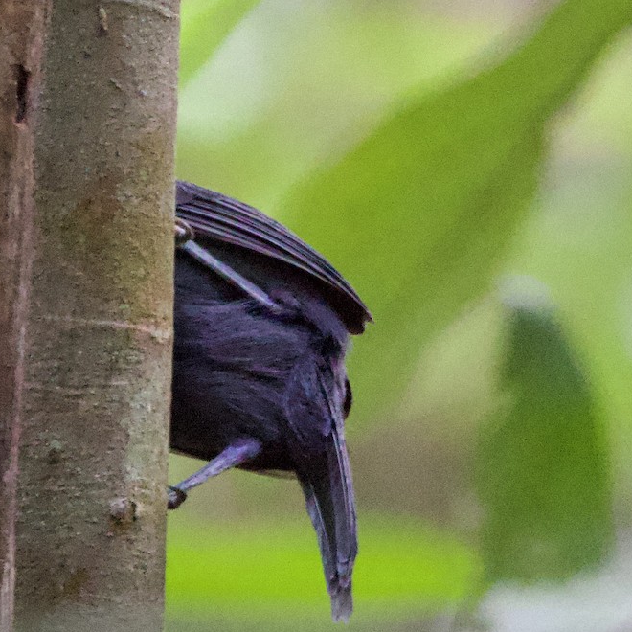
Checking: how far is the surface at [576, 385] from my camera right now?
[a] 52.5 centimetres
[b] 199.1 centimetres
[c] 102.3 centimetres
[a]
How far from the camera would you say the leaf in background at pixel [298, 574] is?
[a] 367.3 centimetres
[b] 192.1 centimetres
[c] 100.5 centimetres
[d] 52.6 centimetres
[d]
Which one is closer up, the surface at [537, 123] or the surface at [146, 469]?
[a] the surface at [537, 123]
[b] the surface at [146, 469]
[a]
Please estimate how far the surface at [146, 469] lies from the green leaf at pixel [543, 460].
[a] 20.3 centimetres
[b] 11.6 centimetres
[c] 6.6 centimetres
[a]
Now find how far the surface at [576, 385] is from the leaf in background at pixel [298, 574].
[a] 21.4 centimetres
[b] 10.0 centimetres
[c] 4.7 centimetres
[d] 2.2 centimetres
[b]
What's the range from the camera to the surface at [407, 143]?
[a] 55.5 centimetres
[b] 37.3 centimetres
[a]
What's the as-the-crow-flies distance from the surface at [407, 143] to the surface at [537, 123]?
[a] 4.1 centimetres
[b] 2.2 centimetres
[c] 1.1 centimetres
[a]
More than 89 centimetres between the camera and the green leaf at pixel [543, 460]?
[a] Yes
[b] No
[b]
